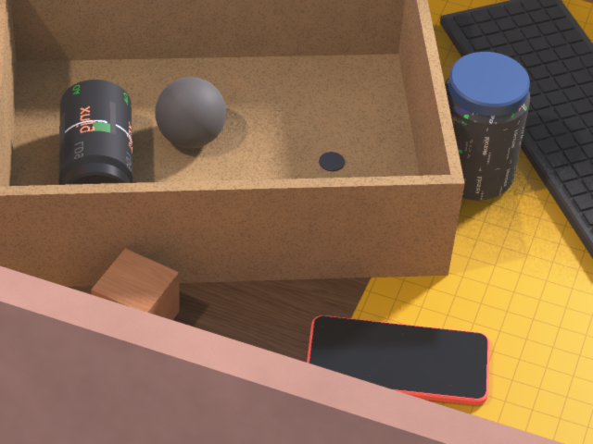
For this image, determine the depth of the phone @ (405, 357). I need it in cm. Tell me briefly.
The phone @ (405, 357) appears at a camera distance of 144 cm.
Could you estimate how far the coin @ (332, 161) is from the camera, in cm? Tell me briefly.
The coin @ (332, 161) has a depth from the camera of 160 cm.
Tell me the distance between the surface at (250, 59) and the coin @ (332, 161). I need it in cm. Tell me briefly.
The vector from the surface at (250, 59) to the coin @ (332, 161) has a length of 16 cm.
Determine the distance from the surface at (202, 178) to the surface at (17, 265). I need it in cm. Tell me briefly.
distance from the surface at (202, 178) to the surface at (17, 265) is roughly 21 cm
